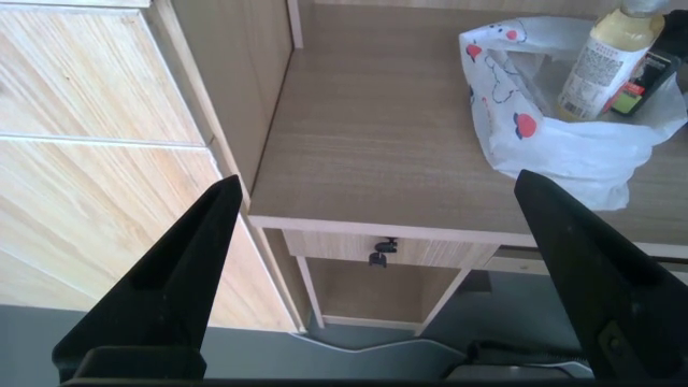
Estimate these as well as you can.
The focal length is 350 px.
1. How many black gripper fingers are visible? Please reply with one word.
Two
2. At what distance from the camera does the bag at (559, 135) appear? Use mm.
360
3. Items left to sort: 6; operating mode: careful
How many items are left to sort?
There are 6 items left to sort.
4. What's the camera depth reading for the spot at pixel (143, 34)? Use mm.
226
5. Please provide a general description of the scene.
A two-fingered black gripper is positioned above a light wood-toned desk or shelf unit. A white bag with red printed designs rests on the surface to the right, with a bottle and another small item on it. Below the surface there are an open compartment and a grey floor with a cable.
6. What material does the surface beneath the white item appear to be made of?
Wood or wood-effect board.
